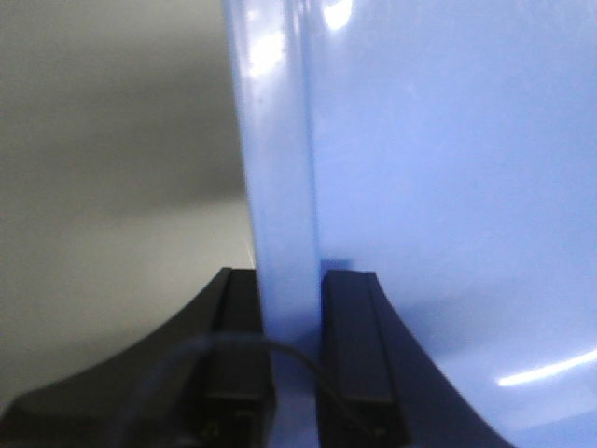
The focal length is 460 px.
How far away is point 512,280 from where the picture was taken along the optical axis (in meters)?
0.15

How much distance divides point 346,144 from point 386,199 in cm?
2.1

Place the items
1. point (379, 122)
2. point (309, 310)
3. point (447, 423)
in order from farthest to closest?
point (379, 122) > point (309, 310) > point (447, 423)

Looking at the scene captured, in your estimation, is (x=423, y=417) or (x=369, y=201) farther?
(x=369, y=201)

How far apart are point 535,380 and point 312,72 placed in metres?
0.13

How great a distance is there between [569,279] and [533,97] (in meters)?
0.06

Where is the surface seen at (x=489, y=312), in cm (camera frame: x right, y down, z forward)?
(6.5, 3.5, 15.1)

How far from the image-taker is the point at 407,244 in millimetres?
141

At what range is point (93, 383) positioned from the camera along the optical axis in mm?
67

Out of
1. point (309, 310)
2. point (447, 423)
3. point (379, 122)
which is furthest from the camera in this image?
point (379, 122)

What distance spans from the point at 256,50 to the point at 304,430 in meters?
0.09

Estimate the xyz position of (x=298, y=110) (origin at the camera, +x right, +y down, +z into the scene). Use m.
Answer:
(0.002, -0.016, 0.078)

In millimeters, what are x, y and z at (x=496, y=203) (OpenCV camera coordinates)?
(64, 0, 142)

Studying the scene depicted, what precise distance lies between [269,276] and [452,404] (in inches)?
1.50

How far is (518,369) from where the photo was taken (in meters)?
0.16

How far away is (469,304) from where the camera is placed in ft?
0.49

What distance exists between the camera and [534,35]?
12.7cm

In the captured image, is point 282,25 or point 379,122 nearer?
point 282,25

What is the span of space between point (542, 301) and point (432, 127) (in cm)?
7.2

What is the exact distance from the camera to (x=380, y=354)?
0.261 ft

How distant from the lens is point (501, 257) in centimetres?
14.6

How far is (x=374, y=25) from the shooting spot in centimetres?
12.1

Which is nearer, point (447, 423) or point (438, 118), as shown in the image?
point (447, 423)
